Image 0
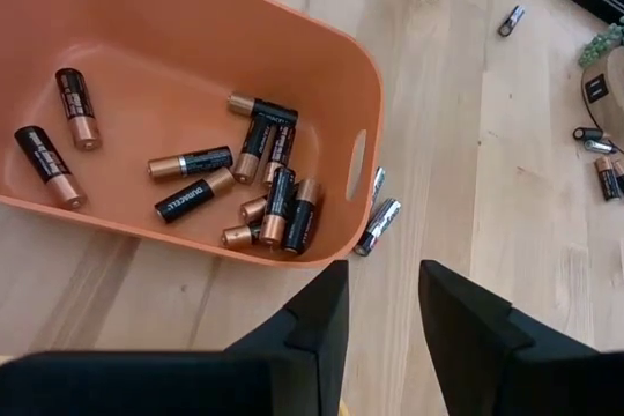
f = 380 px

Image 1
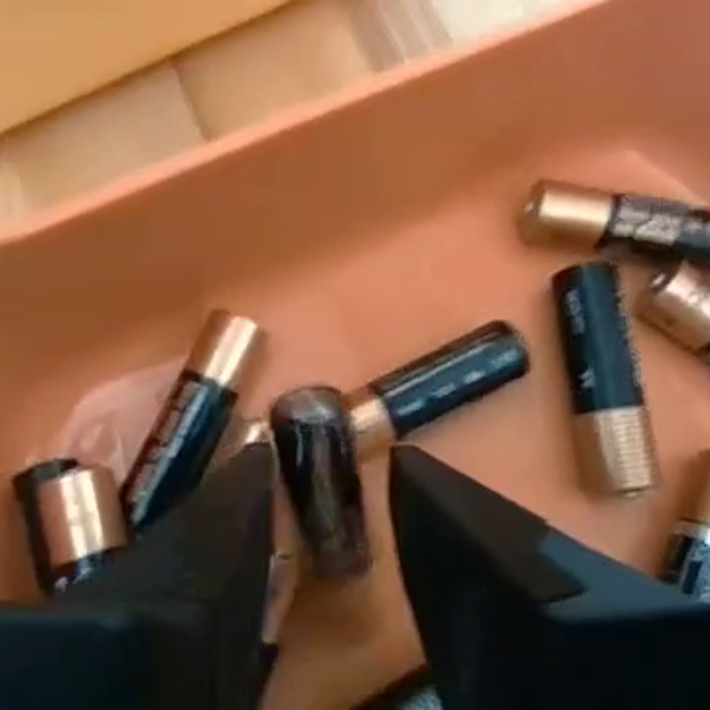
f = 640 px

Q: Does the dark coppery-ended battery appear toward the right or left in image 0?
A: Left.
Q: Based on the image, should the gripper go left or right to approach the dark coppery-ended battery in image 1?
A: Right.
